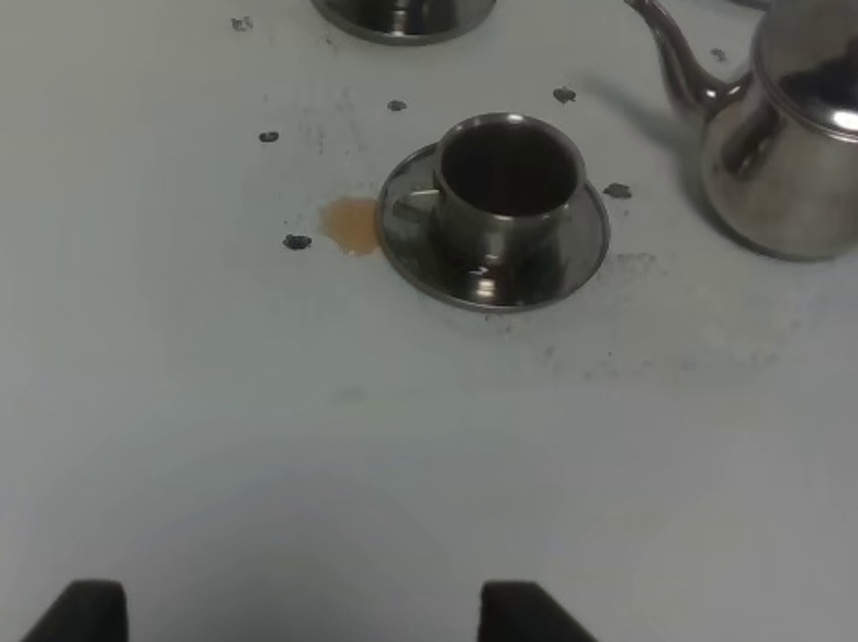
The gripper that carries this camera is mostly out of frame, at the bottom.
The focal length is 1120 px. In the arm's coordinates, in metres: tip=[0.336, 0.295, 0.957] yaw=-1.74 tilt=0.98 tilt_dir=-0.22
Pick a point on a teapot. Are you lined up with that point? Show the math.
Teapot: at (779, 142)
Going straight down, the gripper lands: below the picture
Gap right in the picture ≈ 0.193 m
Gap up in the picture ≈ 0.242 m
Picture right, in the arm's axes = (cos(yaw), sin(yaw)) = (cos(-1.74), sin(-1.74)) = (-0.168, -0.986)
Picture up, in the arm's axes = (-sin(yaw), cos(yaw)) = (0.986, -0.168)
Move = gap right × picture right + gap up × picture up = 0.193 × (-0.168, -0.986) + 0.242 × (0.986, -0.168) = (0.206, -0.231) m
Goal = tip + move = (0.336, 0.295) + (0.206, -0.231) = (0.542, 0.064) m
Length of the move = √(0.206² + (-0.231)²) = 0.310 m
Lined up (within 0.02 m)? 0.310 ≥ 0.02, so no
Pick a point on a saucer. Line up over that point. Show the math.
Saucer: at (550, 275)
Going straight down, the gripper lands: below the picture
Gap right in the picture ≈ 0.119 m
Gap up in the picture ≈ 0.217 m
Picture right, in the arm's axes = (cos(yaw), sin(yaw)) = (cos(-1.74), sin(-1.74)) = (-0.168, -0.986)
Picture up, in the arm's axes = (-sin(yaw), cos(yaw)) = (0.986, -0.168)
Move = gap right × picture right + gap up × picture up = 0.119 × (-0.168, -0.986) + 0.217 × (0.986, -0.168) = (0.194, -0.154) m
Goal = tip + move = (0.336, 0.295) + (0.194, -0.154) = (0.530, 0.141) m
Length of the move = √(0.194² + (-0.154)²) = 0.248 m
Lined up to begin with (within 0.02 m)? 0.248 ≥ 0.02, so no
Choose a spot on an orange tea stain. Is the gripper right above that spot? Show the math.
Orange tea stain: at (349, 220)
Going straight down, the gripper lands: below the picture
Gap right in the picture ≈ 0.044 m
Gap up in the picture ≈ 0.253 m
Picture right, in the arm's axes = (cos(yaw), sin(yaw)) = (cos(-1.74), sin(-1.74)) = (-0.168, -0.986)
Picture up, in the arm's axes = (-sin(yaw), cos(yaw)) = (0.986, -0.168)
Move = gap right × picture right + gap up × picture up = 0.044 × (-0.168, -0.986) + 0.253 × (0.986, -0.168) = (0.242, -0.086) m
Goal = tip + move = (0.336, 0.295) + (0.242, -0.086) = (0.578, 0.209) m
Length of the move = √(0.242² + (-0.086)²) = 0.257 m
Lined up (within 0.02 m)? 0.257 ≥ 0.02, so no
